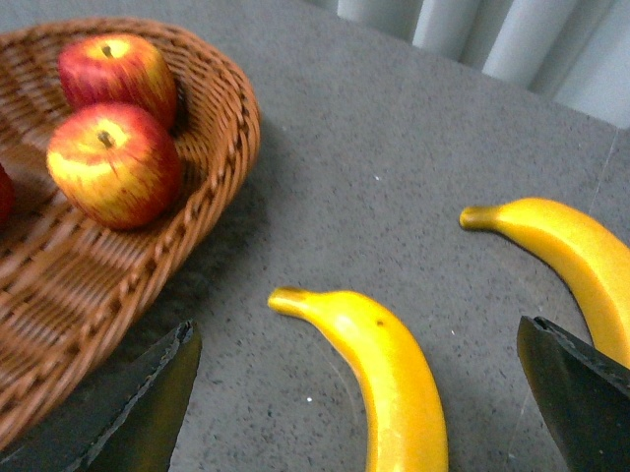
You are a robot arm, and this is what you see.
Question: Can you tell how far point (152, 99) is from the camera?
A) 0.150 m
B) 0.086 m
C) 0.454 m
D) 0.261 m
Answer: D

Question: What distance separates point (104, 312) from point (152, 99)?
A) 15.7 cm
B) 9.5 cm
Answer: A

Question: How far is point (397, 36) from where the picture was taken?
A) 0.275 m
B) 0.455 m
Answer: B

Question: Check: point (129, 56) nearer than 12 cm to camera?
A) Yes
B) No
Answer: B

